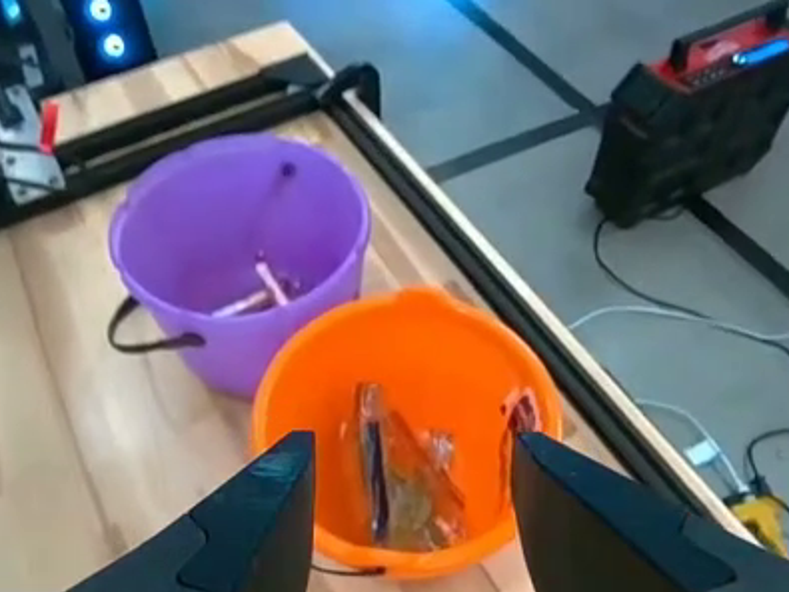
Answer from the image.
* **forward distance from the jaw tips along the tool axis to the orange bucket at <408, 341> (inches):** 12
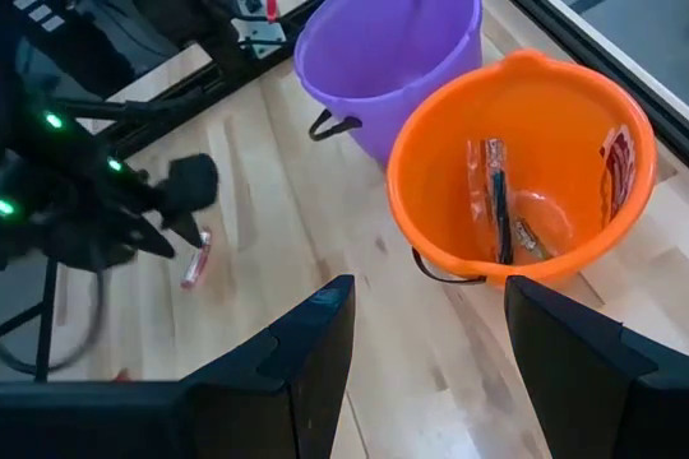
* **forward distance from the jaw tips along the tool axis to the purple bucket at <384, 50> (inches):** 16
